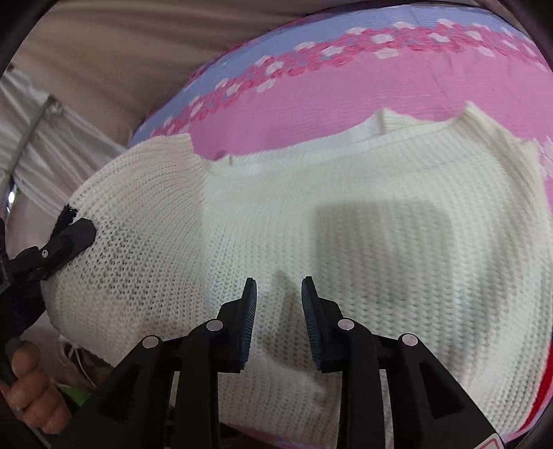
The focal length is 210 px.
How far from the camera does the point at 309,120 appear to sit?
0.206 metres

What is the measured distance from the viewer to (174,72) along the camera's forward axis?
487mm

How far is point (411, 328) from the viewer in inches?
3.67

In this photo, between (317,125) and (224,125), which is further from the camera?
(224,125)

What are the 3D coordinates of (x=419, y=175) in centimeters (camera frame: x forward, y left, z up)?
(12.2, -10.0, 3.9)

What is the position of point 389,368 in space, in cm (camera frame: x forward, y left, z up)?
(6.2, -4.4, -5.3)

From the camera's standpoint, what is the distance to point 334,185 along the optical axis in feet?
0.528

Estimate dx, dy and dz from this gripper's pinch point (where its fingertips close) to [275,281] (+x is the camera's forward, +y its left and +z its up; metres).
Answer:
(0.021, 0.002, 0.001)

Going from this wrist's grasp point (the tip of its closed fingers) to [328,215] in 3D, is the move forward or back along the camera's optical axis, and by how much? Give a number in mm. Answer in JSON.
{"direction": "forward", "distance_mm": 24}

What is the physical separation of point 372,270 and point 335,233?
37 mm

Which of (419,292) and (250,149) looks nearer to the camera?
(419,292)

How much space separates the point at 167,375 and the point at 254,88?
0.358m

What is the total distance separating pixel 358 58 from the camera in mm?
199

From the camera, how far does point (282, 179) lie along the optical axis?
0.192m

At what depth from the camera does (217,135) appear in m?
0.286

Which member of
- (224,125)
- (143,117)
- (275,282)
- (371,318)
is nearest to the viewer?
(371,318)

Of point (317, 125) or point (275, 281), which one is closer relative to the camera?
point (275, 281)

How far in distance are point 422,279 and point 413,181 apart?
0.219ft

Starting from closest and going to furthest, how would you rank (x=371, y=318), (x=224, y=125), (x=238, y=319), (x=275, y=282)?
1. (x=238, y=319)
2. (x=371, y=318)
3. (x=275, y=282)
4. (x=224, y=125)

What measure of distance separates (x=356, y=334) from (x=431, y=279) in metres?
0.066

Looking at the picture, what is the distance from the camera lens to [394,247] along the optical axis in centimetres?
11.7

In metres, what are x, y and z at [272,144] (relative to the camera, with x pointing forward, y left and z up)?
(0.222, 0.004, 0.095)

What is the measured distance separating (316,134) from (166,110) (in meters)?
0.545

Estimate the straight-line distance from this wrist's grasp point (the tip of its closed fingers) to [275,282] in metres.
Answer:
0.020

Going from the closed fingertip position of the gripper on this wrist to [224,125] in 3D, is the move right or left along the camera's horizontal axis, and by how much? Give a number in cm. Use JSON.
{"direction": "left", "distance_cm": 7.9}

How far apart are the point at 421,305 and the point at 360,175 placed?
0.102 m

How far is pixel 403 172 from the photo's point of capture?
130 millimetres
